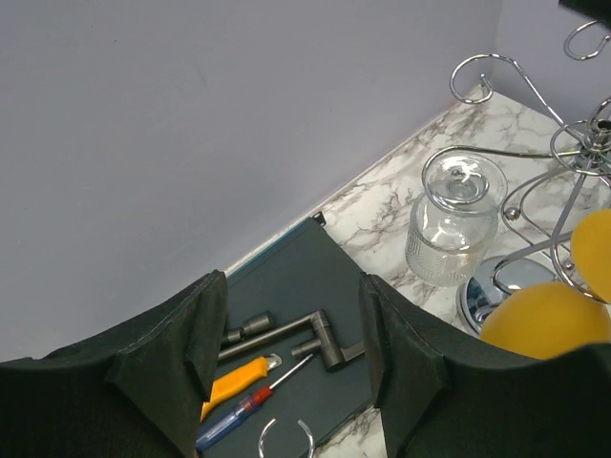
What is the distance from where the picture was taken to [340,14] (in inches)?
19.65

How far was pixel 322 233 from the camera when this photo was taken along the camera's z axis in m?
0.63

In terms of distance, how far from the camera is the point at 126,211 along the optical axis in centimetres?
50.4

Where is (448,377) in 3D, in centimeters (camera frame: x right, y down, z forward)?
(2.1, 2.1, 5.5)

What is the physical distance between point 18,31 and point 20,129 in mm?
93

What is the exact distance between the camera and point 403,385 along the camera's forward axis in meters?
0.08

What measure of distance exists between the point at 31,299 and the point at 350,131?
0.54 metres

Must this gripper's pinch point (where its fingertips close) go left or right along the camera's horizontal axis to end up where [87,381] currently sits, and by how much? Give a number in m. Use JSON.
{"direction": "left", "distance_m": 0.026}

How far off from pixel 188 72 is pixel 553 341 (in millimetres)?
447

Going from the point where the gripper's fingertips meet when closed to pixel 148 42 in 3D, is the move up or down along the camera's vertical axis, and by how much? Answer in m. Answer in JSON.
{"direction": "up", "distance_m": 0.222}

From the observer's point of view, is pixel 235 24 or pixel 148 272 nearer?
pixel 235 24

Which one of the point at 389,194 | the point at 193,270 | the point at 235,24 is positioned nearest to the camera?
the point at 235,24

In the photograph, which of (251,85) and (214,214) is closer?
(251,85)

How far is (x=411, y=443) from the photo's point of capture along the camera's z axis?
0.263 feet

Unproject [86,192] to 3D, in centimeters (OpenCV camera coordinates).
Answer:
(-27.3, -5.1, 45.6)

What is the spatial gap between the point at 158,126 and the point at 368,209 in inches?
14.96

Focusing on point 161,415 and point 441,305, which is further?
point 441,305

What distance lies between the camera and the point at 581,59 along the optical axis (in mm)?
594

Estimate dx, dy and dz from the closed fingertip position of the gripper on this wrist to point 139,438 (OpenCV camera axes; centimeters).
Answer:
(-2.7, 2.2, -7.5)

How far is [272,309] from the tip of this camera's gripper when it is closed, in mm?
441

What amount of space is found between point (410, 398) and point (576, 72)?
2.551 ft

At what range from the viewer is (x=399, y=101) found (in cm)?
67.5

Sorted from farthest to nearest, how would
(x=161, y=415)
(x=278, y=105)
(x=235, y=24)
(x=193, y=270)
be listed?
(x=193, y=270) > (x=278, y=105) > (x=235, y=24) > (x=161, y=415)

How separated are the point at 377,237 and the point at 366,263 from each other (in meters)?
0.05

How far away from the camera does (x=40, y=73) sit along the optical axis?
0.36 m

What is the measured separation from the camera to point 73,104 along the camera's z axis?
39.1 cm

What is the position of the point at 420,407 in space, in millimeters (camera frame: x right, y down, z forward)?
(21, 33, 70)
